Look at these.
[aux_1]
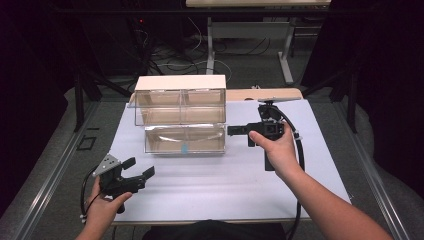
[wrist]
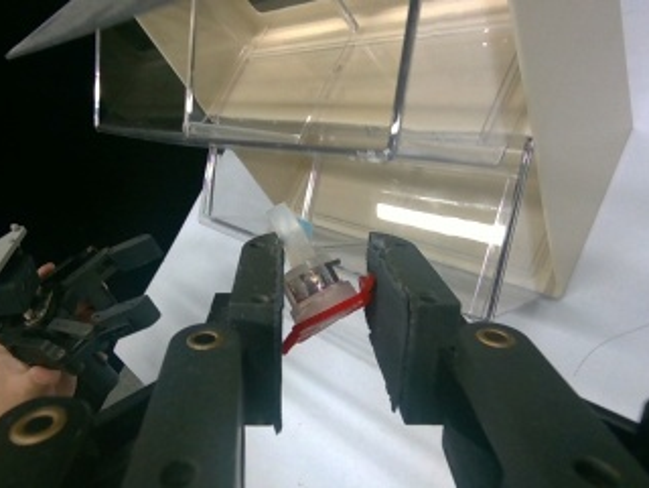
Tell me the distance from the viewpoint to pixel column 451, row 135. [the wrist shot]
I'd estimate 0.214 m.
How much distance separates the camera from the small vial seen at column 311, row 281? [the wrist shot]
It's about 0.101 m away.
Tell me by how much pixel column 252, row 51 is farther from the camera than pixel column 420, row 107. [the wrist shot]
Estimated 0.127 m.
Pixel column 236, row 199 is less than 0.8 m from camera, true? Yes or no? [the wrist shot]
Yes
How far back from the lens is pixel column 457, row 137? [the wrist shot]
Estimated at 0.211 m.
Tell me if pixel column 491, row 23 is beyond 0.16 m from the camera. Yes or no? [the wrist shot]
Yes
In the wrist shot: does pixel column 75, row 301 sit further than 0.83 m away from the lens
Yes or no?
No
